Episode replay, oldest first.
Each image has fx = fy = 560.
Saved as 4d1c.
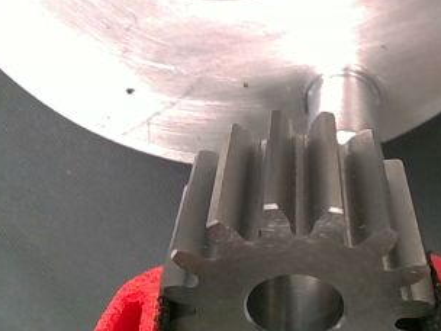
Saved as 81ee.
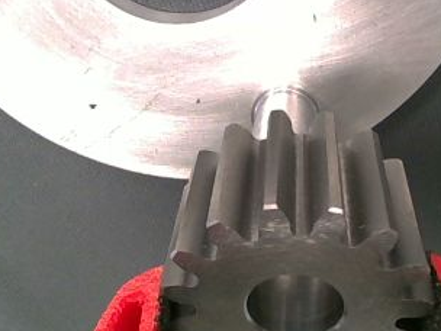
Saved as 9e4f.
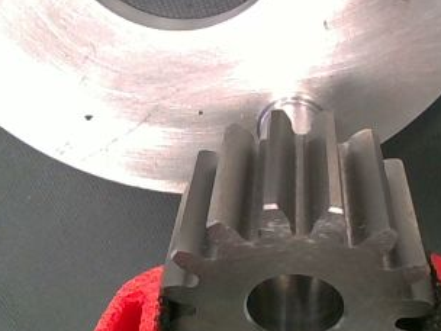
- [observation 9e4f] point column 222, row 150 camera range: 90 millimetres
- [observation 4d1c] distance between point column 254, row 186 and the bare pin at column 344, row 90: 41 millimetres
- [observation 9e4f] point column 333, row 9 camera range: 115 millimetres
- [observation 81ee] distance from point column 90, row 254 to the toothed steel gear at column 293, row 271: 117 millimetres
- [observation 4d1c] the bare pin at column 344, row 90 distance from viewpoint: 116 millimetres
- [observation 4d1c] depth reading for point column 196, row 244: 82 millimetres
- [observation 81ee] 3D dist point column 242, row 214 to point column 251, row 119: 63 millimetres
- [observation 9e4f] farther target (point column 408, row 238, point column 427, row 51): Point column 427, row 51
